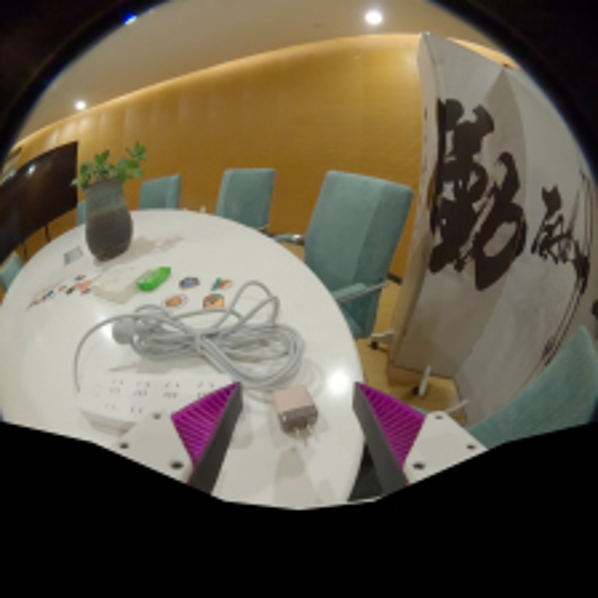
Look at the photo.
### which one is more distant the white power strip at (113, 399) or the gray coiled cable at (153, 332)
gray coiled cable

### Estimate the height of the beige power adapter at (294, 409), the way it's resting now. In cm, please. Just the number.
3.2

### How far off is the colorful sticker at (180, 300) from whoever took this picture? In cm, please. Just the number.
42.1

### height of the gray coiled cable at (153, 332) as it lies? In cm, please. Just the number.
6.7

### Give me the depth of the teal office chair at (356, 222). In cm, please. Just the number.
85.2

